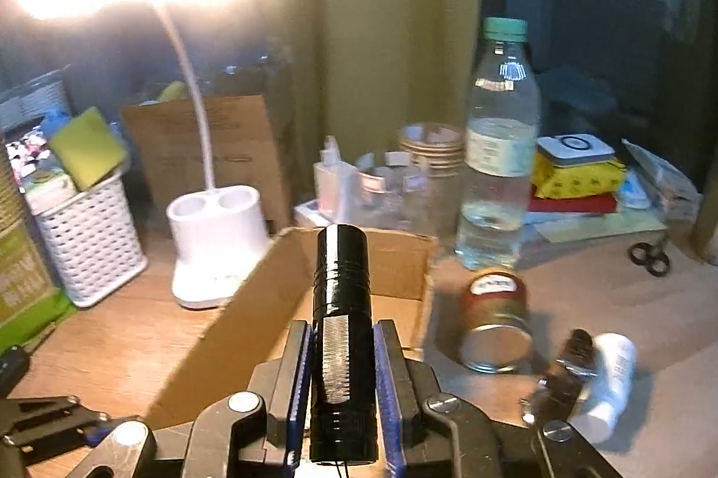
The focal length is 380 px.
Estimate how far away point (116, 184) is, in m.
0.318
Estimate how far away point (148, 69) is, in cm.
39.6
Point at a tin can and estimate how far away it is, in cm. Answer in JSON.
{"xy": [495, 321], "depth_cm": 23.2}
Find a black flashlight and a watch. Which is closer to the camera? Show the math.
Black flashlight: pixel (342, 321), depth: about 11.3 cm
Watch: pixel (570, 370), depth: about 18.1 cm
Depths: 11.3 < 18.1
Answer: black flashlight
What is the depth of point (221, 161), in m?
0.367
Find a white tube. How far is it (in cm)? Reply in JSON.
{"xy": [610, 382], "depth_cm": 18.5}
